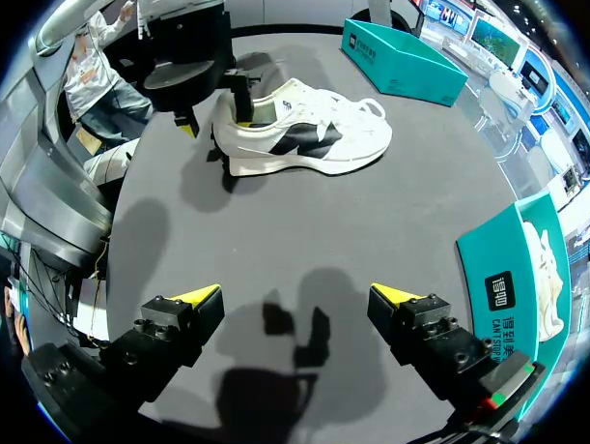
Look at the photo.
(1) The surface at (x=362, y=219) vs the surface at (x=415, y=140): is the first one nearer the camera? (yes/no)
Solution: Yes
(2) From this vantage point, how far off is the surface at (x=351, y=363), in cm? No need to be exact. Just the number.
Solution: 21
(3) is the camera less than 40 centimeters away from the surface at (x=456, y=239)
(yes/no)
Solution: Yes
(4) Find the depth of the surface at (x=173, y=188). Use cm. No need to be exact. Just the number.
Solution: 30
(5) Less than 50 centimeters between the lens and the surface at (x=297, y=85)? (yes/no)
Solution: Yes
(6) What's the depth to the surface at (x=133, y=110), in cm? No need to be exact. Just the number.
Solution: 81
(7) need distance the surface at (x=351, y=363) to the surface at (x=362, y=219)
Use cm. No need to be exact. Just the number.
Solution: 20
